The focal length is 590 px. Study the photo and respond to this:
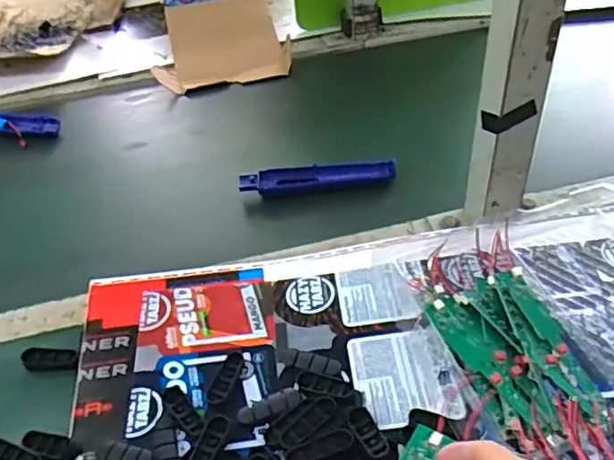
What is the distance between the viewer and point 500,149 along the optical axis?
1.738ft

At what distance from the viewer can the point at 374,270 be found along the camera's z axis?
54.0cm

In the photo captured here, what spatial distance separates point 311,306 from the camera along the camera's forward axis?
523 millimetres

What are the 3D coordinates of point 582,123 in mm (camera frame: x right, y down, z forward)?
(351, -135, 742)

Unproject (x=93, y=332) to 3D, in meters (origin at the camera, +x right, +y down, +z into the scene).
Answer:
(-0.185, 0.089, 0.515)

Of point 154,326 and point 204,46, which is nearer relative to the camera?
point 154,326

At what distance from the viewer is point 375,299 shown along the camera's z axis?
0.519m

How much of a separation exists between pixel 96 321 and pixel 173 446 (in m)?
0.147

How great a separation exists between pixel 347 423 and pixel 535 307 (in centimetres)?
18.4

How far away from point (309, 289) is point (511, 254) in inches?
7.21

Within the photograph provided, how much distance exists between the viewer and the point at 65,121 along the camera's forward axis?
812mm

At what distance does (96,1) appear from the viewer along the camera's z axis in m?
1.096

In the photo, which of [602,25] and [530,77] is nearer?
[530,77]

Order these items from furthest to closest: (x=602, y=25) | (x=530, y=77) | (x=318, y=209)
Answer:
(x=602, y=25), (x=318, y=209), (x=530, y=77)

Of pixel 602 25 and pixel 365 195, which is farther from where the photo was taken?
pixel 602 25

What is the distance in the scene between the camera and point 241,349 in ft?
1.626

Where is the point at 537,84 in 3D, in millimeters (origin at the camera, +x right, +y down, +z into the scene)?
(189, -119, 481)

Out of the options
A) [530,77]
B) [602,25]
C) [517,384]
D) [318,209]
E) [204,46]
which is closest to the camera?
[517,384]

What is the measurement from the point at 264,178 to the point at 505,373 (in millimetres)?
345

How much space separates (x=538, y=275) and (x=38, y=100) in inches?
28.53

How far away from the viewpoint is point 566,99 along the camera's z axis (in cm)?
76.3

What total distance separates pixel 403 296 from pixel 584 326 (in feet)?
0.493

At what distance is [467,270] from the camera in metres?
0.529
